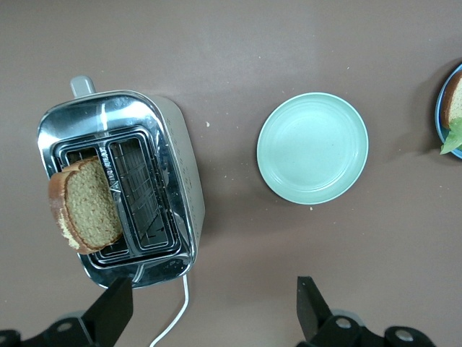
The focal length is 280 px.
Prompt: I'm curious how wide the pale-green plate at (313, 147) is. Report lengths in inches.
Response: My estimate is 7.9 in.

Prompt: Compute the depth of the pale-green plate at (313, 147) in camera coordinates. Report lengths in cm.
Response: Approximately 51.1 cm.

